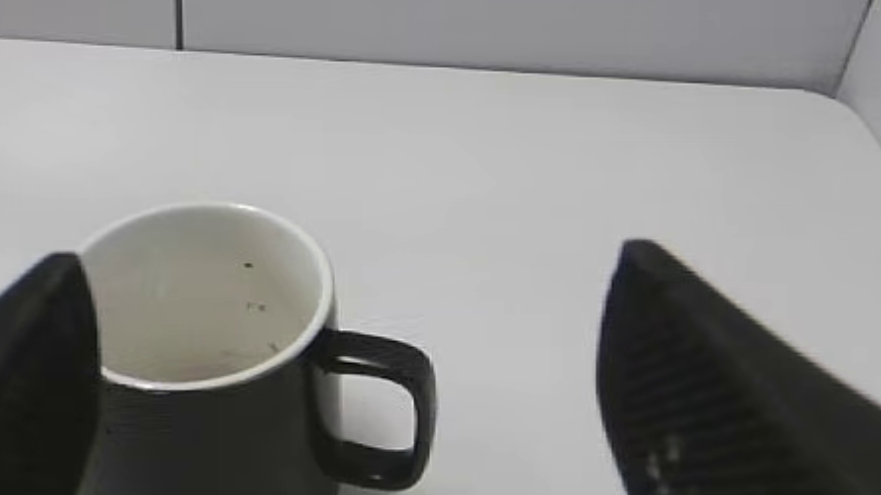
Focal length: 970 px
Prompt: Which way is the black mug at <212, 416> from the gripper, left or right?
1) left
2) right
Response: 1

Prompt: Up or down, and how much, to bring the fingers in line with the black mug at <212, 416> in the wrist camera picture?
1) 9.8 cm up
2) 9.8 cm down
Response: 2

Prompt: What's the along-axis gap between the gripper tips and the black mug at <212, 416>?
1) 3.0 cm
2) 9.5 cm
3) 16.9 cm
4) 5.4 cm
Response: 2

